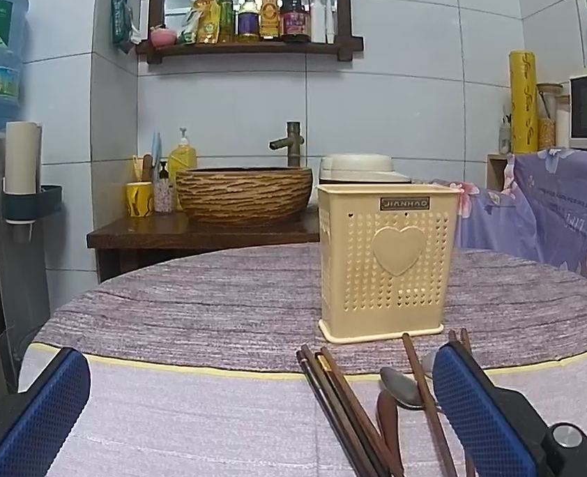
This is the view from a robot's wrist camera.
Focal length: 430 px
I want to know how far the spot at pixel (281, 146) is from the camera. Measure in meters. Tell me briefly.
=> Along the camera's viewing axis, the spot at pixel (281, 146) is 1.309m out.
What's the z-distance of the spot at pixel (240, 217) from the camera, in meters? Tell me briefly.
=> The z-distance from the camera to the spot at pixel (240, 217) is 1.065m.
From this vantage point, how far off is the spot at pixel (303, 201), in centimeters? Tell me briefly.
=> The z-distance from the camera to the spot at pixel (303, 201) is 115.9cm.
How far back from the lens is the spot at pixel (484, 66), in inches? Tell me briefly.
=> The spot at pixel (484, 66) is at a depth of 55.9in.
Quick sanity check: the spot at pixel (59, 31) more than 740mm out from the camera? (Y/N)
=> Y
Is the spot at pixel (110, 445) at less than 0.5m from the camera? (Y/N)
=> Y
